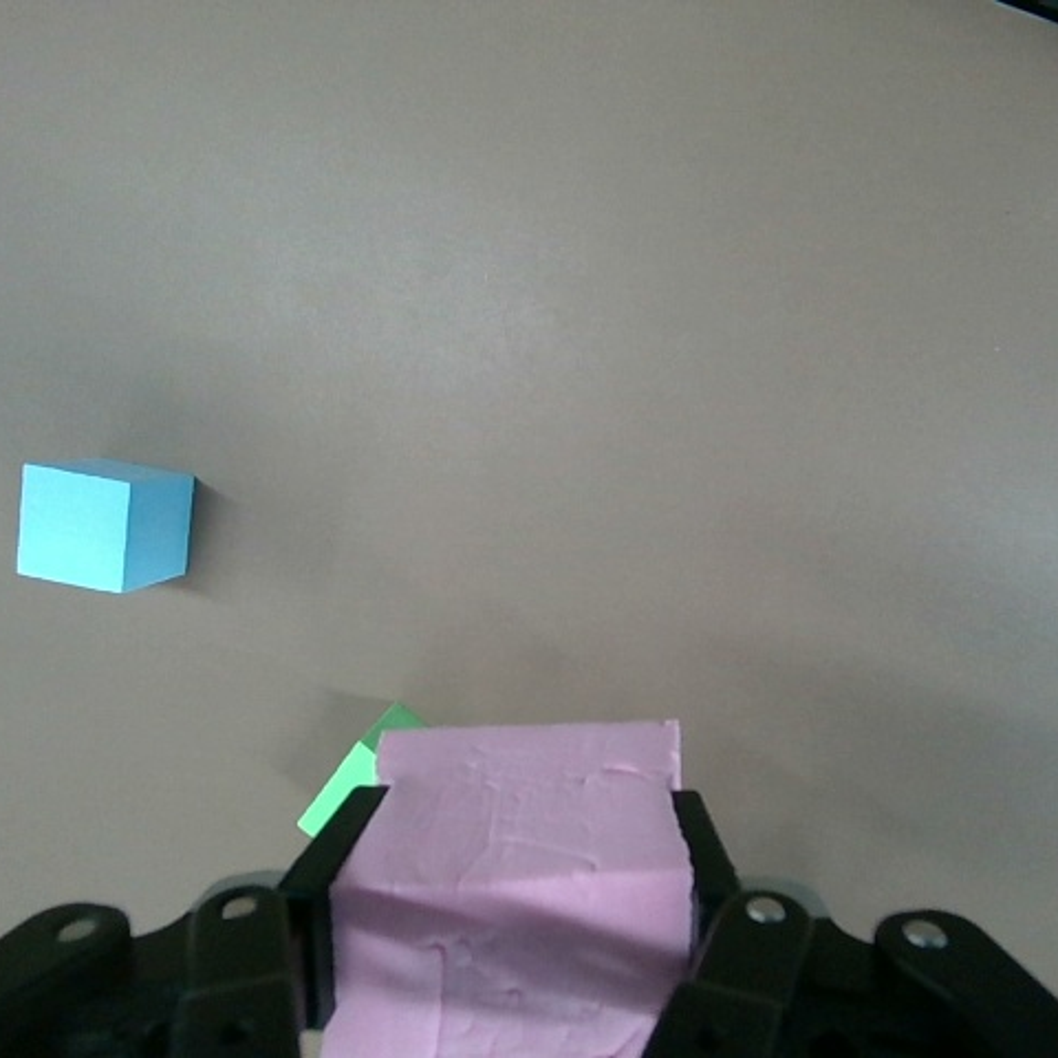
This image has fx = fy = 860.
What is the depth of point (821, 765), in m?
0.474
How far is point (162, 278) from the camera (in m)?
0.475
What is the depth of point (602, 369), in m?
0.458
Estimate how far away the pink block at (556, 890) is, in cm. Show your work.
Actual span ~ 5.5 cm
Edge pixels: (331, 890), (693, 890)
Span in the image = 693 - 331 = 362 px
Depth = focal length * actual span / span in the image = 860 * 5.5 / 362 = 13.1 cm
